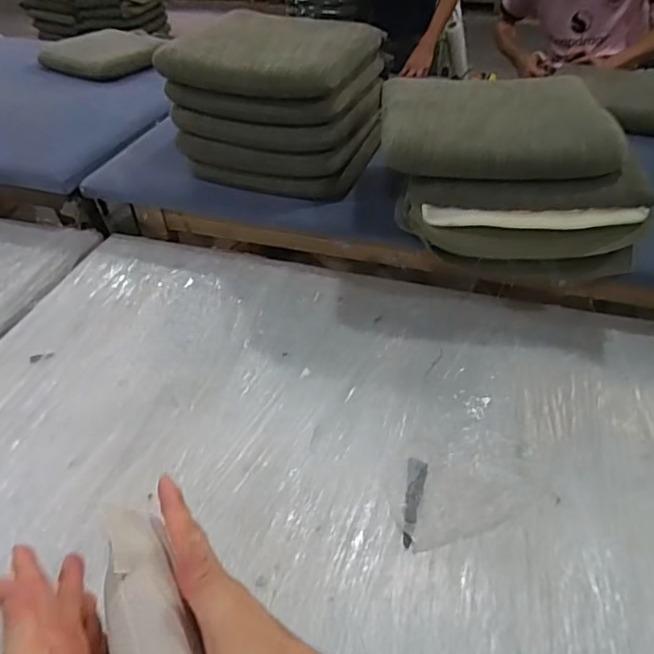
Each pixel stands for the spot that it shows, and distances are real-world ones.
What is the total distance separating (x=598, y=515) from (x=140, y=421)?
0.800m

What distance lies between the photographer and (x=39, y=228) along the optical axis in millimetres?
1563

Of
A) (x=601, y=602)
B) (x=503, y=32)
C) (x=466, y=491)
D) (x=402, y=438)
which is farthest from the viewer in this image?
(x=503, y=32)

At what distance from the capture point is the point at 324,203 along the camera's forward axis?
4.392ft

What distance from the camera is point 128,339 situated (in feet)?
3.909

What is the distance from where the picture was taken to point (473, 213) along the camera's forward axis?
103.7cm

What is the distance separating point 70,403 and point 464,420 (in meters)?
0.751

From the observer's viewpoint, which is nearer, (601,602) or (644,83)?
(601,602)

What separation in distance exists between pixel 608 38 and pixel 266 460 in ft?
6.212

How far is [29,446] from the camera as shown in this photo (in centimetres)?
100.7

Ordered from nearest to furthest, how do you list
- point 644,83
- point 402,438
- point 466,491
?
point 466,491 < point 402,438 < point 644,83

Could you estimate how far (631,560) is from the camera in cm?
81.5

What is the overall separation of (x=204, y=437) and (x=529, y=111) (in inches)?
34.68

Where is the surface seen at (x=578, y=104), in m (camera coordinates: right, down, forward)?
(0.489, -0.432, 1.069)

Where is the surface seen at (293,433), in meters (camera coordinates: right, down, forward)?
(-0.061, 0.195, 1.008)

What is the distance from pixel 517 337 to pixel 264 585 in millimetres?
684

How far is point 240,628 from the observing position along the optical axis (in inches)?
13.83

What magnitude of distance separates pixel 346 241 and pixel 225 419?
51.6cm

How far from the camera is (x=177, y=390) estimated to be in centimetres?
107.6

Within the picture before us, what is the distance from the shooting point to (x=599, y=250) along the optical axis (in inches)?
40.95

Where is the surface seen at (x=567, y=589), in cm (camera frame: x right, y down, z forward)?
(34.8, 38.0, 79.7)

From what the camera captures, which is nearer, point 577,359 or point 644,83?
point 577,359

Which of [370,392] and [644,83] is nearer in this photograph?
[370,392]
